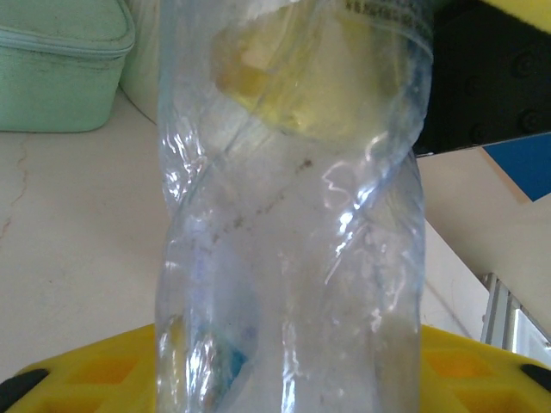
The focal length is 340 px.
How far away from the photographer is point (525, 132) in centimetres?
9.0

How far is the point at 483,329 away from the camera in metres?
0.482

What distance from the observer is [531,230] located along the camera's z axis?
0.551m

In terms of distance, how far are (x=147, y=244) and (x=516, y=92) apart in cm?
26.0

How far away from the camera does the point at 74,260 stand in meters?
0.240

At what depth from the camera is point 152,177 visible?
1.040 feet

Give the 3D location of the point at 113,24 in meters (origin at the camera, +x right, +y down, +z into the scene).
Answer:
(-0.129, -0.143, 0.264)

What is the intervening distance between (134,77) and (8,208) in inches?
6.60

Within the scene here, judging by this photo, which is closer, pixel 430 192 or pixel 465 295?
pixel 465 295

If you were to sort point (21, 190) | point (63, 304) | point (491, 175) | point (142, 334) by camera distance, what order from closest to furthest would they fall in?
1. point (142, 334)
2. point (63, 304)
3. point (21, 190)
4. point (491, 175)

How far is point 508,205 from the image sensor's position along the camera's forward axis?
1.831 feet

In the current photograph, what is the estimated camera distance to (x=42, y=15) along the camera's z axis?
231mm

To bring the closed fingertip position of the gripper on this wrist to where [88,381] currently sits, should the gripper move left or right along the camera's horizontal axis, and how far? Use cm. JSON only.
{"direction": "left", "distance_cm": 3.8}

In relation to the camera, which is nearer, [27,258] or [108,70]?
[27,258]

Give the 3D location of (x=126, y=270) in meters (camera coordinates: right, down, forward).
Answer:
(-0.114, 0.049, 0.256)

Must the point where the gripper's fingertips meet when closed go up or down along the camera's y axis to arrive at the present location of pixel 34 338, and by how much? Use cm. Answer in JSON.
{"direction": "down", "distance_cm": 4.6}

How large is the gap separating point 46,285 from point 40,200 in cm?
6.7

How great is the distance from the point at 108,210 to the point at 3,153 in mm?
85

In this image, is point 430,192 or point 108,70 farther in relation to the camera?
point 430,192

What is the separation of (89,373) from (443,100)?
126mm

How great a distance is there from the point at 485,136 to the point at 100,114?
301mm

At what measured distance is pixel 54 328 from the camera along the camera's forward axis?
8.34 inches

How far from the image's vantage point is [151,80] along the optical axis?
32.1 centimetres

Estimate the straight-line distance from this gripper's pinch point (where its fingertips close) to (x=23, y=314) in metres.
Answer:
0.197

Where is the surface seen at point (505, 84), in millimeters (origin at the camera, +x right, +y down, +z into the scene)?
(64, -34, 94)

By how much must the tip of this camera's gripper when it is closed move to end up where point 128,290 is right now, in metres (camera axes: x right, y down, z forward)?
(-0.111, 0.028, 0.156)

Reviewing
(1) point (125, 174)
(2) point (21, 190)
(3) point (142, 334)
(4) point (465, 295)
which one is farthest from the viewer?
(4) point (465, 295)
